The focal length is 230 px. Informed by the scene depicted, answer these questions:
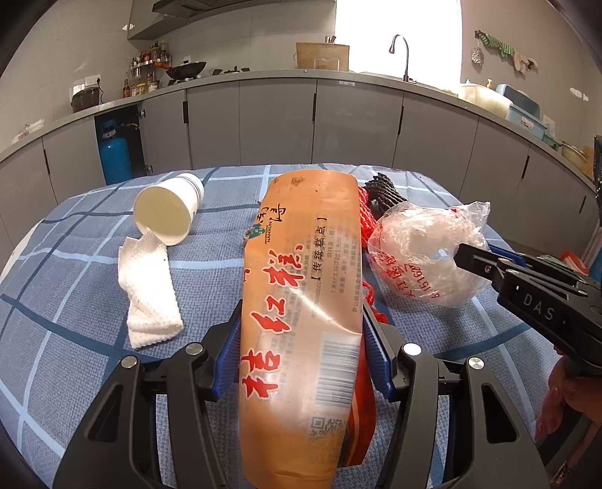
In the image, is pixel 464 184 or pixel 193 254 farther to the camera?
pixel 464 184

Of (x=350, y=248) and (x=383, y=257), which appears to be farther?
(x=383, y=257)

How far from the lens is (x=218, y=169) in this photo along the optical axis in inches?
15.98

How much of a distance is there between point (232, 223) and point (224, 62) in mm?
1900

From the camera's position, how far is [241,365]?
3.37 inches

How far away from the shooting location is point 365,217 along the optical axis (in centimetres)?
22.8

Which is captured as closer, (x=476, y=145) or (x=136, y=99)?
(x=476, y=145)

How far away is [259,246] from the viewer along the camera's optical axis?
0.11 meters

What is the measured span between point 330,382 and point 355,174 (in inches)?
14.91

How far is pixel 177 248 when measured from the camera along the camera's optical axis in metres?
0.22

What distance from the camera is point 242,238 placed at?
0.768ft

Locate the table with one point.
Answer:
(94, 301)

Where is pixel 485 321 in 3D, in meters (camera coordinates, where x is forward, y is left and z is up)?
(0.156, -0.170, -0.068)

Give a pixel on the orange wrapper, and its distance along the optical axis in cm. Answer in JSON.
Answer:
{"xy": [301, 282], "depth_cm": 10.3}

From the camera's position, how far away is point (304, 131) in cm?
109.3

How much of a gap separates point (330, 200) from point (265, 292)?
0.175ft

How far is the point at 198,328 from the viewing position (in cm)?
14.8

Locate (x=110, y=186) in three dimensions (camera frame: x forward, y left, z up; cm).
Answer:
(36.4, 41.3, 13.3)

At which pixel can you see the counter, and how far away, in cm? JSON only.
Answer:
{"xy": [263, 76], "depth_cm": 94.8}

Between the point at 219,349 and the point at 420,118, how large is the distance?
1217mm
